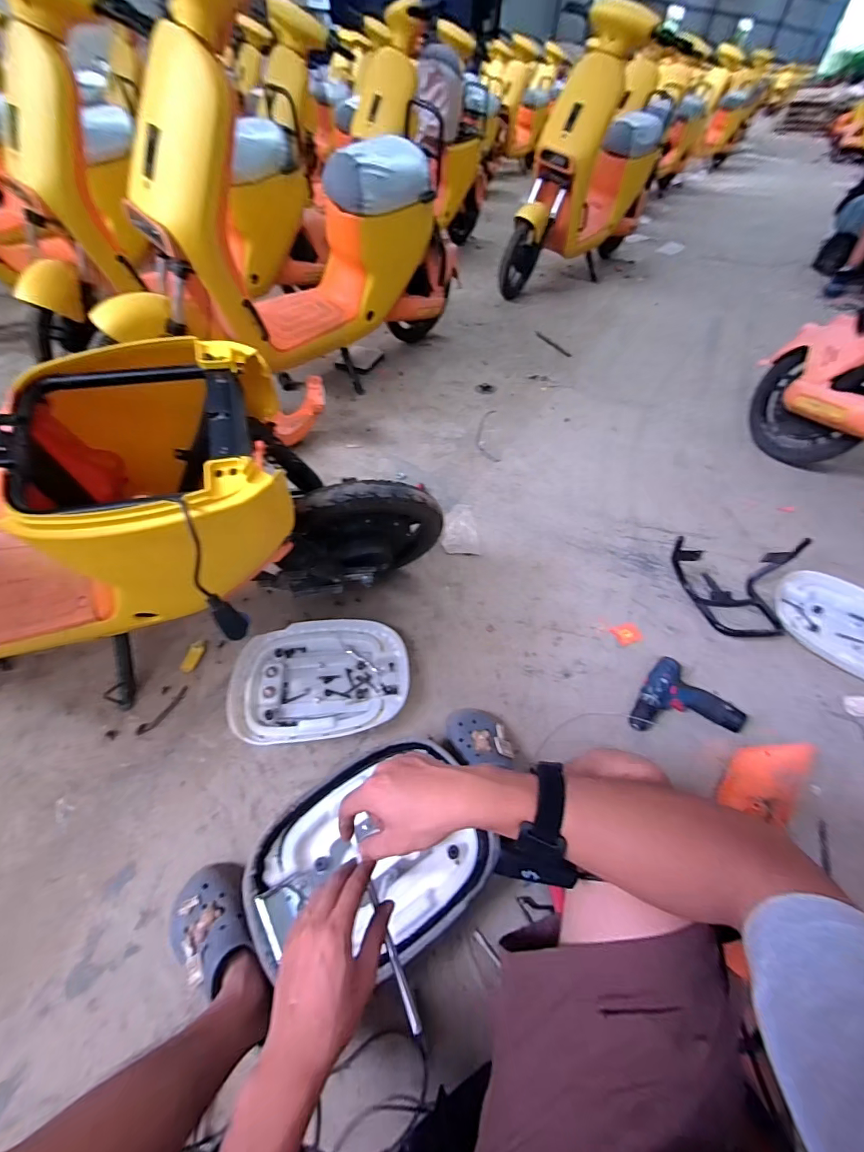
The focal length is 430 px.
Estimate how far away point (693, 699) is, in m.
0.858
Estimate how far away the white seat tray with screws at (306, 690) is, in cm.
90.9
